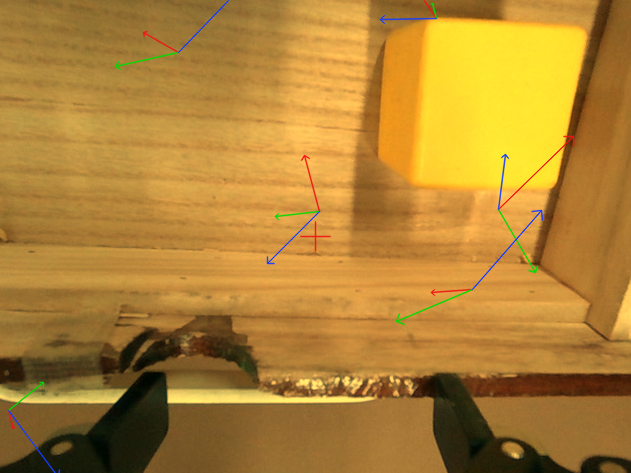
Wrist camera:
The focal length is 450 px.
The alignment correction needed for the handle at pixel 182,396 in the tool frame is 36 mm to the left and 11 mm up.
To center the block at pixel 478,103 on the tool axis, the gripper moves 56 mm to the right and 104 mm up.
